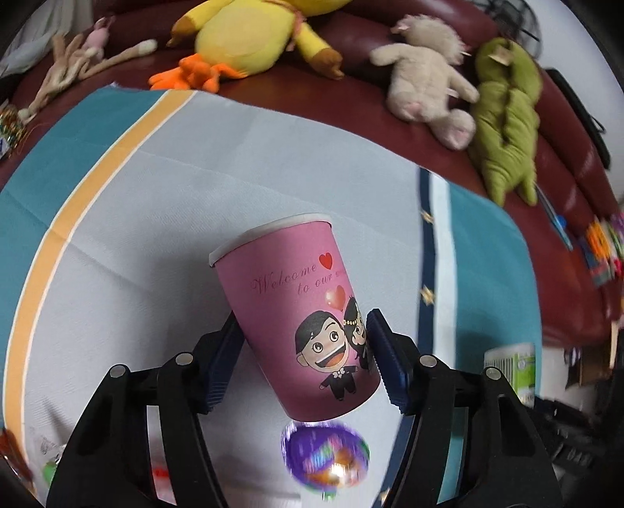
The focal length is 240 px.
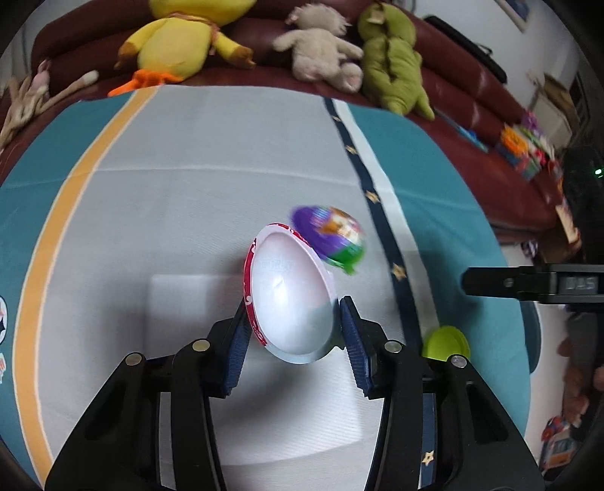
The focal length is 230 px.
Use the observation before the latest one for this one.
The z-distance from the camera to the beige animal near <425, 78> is 40 cm.
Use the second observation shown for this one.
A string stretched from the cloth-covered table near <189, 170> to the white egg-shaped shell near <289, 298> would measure 17 cm.
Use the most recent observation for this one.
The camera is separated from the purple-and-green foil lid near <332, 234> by 18 cm.
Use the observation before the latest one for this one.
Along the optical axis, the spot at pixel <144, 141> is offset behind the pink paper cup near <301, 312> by 12 cm.
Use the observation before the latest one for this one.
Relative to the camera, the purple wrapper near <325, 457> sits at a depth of 10 cm.
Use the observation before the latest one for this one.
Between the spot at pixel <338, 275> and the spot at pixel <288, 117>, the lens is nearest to the spot at pixel <338, 275>.
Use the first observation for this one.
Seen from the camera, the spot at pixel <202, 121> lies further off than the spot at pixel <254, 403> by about 10 cm.
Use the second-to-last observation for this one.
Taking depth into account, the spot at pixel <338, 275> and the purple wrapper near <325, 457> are 11 cm apart.
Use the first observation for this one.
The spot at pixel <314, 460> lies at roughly 10 cm from the camera.
